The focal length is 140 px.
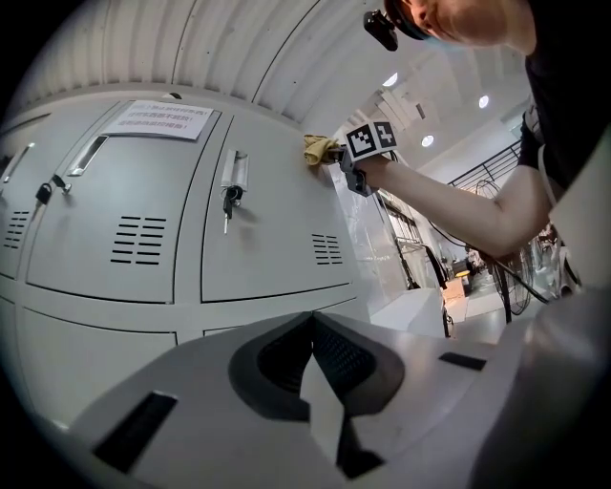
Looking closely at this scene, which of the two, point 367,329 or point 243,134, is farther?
point 243,134

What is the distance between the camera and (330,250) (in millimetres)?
284

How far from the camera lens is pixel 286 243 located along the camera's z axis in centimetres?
23.2

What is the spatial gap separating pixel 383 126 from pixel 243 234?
1.025 ft

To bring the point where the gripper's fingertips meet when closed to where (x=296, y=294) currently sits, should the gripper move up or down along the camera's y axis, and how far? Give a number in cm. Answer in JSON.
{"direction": "down", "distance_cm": 2.4}

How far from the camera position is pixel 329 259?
0.274 meters

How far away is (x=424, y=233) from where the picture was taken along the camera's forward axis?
158.91 inches

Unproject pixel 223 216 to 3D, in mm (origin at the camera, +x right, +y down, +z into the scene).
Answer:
(-120, -38, 187)

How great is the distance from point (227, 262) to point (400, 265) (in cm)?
181.9

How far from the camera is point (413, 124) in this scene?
3099 mm

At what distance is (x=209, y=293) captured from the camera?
0.144m

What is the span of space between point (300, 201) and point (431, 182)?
0.860 ft

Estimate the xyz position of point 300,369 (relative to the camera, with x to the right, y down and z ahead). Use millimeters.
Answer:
(-6, 91, 84)

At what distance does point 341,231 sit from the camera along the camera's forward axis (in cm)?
32.8

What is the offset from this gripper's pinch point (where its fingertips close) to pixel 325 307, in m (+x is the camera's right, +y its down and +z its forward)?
(0.020, 0.053, 0.116)

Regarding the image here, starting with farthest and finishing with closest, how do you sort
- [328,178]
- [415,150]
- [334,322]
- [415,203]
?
[415,150] → [328,178] → [415,203] → [334,322]

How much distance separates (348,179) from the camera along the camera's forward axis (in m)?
0.319

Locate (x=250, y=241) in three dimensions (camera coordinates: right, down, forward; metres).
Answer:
(-0.082, -0.003, 0.198)

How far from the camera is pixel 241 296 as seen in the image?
163mm

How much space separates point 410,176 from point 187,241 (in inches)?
14.93

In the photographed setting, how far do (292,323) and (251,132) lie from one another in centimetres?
39.5

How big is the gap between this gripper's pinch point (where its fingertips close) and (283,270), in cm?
11.0

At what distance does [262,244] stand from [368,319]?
0.264 meters

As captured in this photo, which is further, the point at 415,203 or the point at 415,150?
the point at 415,150

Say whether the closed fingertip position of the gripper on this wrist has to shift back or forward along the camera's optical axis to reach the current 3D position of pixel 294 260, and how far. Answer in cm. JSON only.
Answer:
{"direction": "forward", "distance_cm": 11.8}

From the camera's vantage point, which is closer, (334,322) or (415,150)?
(334,322)

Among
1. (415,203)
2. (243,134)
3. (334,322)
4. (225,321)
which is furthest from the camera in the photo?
(243,134)
